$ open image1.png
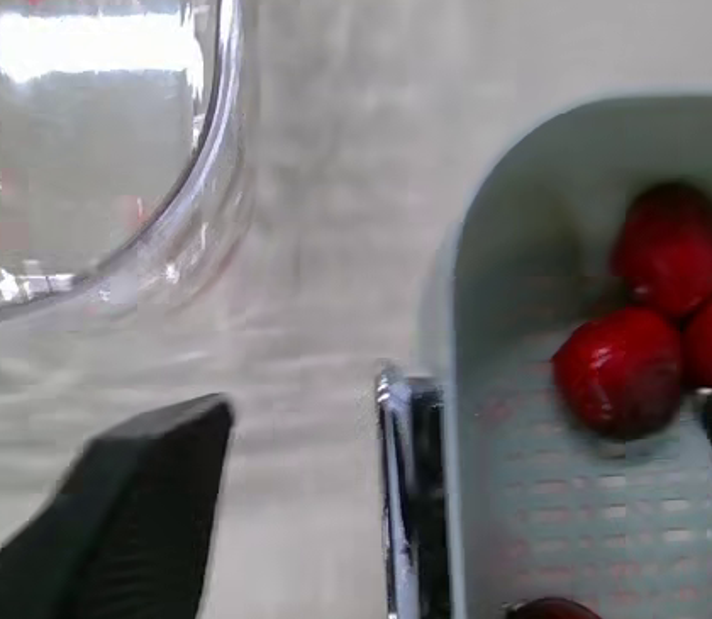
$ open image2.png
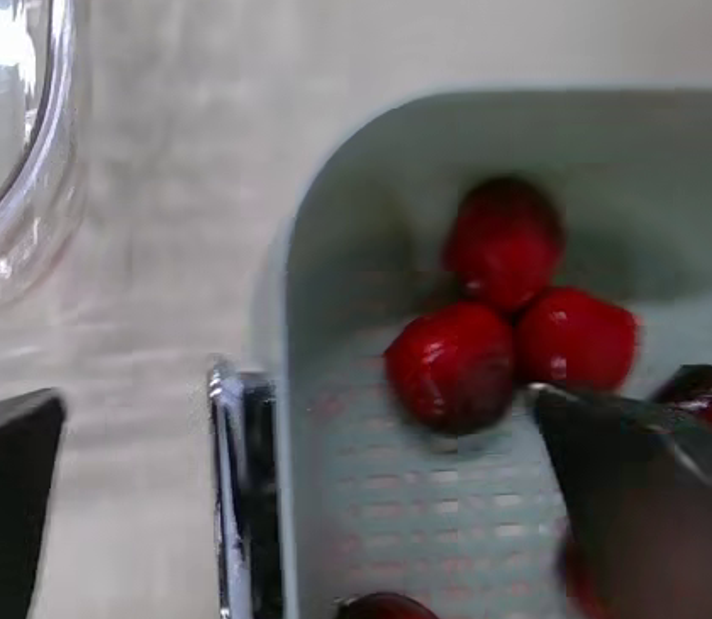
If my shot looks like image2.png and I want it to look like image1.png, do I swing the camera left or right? Left.
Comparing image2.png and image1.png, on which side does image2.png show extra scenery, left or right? Right.
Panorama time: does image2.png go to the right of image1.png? Yes.
